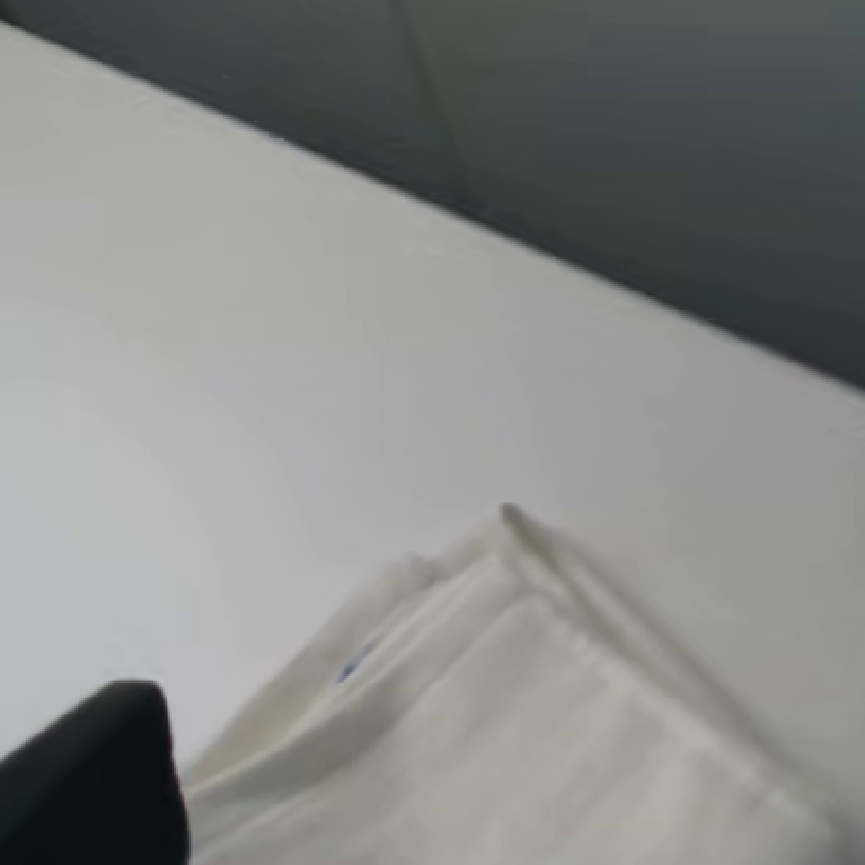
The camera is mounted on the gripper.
<question>If the end effector should aim straight at the towel at x=529, y=733, what in-plane move is needed in cm? No need to be exact.</question>
<answer>Go 2cm to the left and 14cm down.</answer>
<question>How far is the towel at x=529, y=733 beyond where the jaws currently end, along the gripper axis in cm? No need to be exact.</question>
<answer>About 17cm, forward only.</answer>
